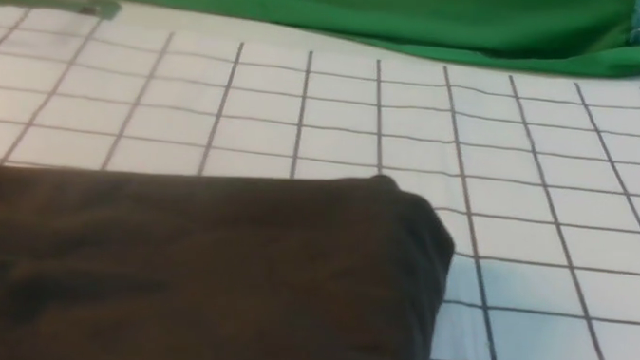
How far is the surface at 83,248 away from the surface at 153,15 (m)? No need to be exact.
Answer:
0.34
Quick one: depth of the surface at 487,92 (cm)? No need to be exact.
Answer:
59
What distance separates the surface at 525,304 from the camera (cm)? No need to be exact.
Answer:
39
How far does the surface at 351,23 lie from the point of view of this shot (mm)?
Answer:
643
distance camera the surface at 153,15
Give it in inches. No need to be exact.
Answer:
25
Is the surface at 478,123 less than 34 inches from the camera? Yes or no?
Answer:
Yes.
